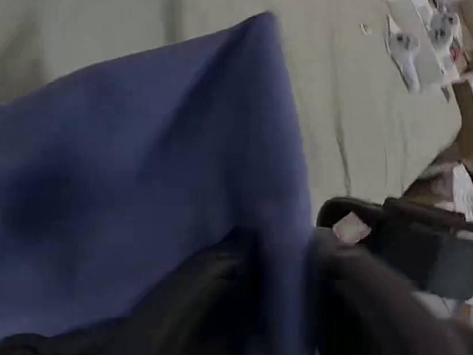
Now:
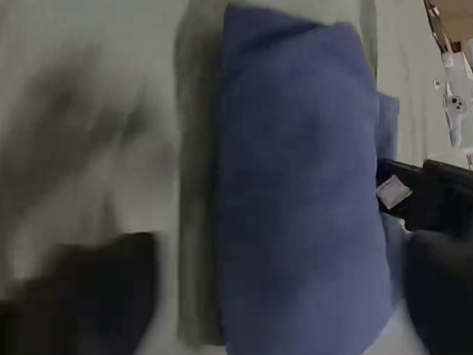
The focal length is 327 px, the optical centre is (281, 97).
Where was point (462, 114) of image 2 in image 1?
[414, 52]
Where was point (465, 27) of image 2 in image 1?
out of view
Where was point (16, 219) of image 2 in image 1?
moved
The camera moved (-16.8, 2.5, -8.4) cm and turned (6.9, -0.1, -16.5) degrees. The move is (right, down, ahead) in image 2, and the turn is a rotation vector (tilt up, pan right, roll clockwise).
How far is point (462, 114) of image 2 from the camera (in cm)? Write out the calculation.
In image 1: (414, 52)
Lens distortion: too large to triangulate
Depth ≈ 74.5 cm
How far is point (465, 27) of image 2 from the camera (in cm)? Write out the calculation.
In image 1: out of view, so can't triangulate
Depth ≈ 105.3 cm
